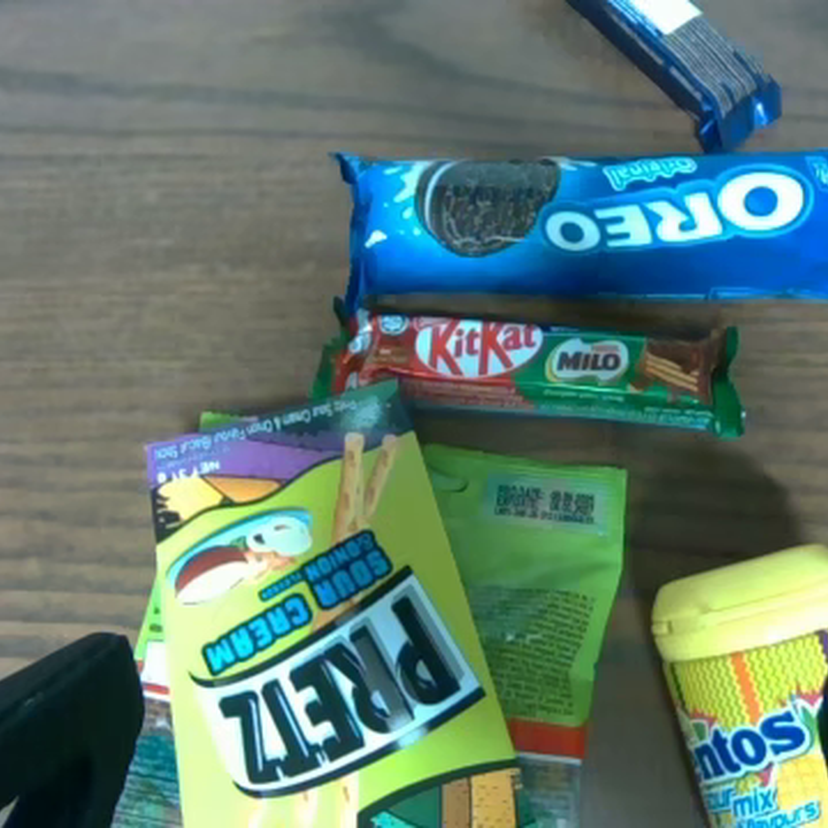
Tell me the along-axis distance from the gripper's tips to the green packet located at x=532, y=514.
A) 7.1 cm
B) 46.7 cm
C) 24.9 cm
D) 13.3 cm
D
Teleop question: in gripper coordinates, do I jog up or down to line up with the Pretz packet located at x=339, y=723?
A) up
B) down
B
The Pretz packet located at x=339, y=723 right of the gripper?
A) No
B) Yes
A
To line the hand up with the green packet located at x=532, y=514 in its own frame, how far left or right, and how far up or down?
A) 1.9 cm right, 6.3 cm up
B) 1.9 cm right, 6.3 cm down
B
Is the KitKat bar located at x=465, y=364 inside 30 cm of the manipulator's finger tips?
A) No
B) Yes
B
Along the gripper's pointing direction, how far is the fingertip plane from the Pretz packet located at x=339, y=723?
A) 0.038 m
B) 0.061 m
B
